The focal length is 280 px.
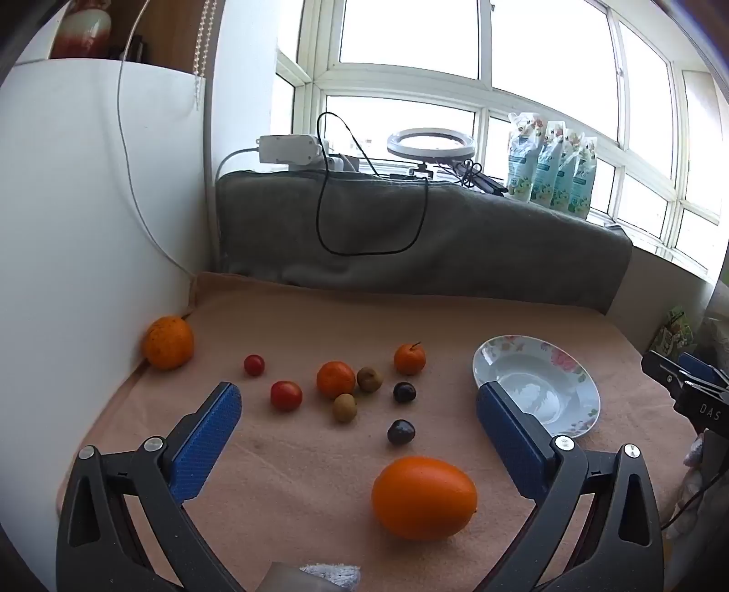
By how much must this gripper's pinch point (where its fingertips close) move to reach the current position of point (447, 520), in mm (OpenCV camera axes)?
(56, 103, 1)

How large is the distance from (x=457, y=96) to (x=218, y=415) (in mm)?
1243

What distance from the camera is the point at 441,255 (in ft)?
1.345

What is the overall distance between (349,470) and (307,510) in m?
0.052

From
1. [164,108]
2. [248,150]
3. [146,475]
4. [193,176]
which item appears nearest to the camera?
[146,475]

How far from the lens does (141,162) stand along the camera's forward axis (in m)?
0.233

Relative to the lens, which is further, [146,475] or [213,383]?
[213,383]

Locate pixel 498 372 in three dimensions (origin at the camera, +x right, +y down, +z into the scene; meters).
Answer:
(0.172, 0.086, 0.310)

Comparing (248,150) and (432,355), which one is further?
(248,150)

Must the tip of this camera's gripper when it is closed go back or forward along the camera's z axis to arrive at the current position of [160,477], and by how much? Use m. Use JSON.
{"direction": "back", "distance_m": 0.081}

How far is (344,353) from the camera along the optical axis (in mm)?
348

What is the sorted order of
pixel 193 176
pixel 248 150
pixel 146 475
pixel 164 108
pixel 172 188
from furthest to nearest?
pixel 248 150 > pixel 193 176 > pixel 172 188 > pixel 164 108 > pixel 146 475

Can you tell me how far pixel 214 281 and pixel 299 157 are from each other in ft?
0.792

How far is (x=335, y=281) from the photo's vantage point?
0.445m

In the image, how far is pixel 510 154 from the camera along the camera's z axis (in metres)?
0.527

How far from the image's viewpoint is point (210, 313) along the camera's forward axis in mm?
391

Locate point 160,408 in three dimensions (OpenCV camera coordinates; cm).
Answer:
(-21.7, 11.4, 23.3)

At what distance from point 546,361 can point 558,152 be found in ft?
1.638

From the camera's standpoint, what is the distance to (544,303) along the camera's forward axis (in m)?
0.466

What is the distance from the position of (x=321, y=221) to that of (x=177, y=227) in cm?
22.3

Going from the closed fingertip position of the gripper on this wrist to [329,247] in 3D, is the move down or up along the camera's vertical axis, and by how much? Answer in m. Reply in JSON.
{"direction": "up", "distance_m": 0.119}

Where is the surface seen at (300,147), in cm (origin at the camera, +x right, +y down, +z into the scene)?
(-9.1, -24.0, 37.8)

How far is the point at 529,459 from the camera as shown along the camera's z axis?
0.062 meters

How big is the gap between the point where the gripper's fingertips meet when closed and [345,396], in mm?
146

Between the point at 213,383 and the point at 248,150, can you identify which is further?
the point at 248,150

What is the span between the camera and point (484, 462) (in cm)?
21.2

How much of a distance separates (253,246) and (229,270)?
60mm
